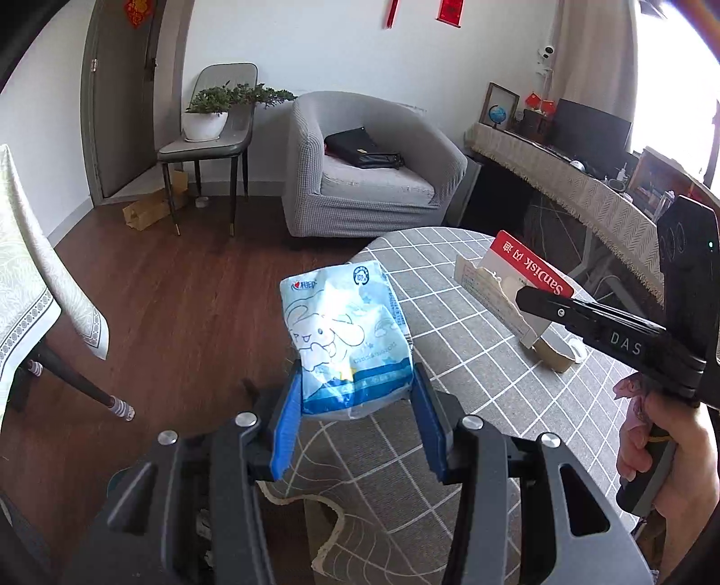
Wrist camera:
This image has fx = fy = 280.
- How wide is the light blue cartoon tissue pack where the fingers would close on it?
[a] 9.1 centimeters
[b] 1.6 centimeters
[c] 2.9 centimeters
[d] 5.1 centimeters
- d
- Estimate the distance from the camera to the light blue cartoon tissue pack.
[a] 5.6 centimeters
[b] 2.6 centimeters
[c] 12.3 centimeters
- c
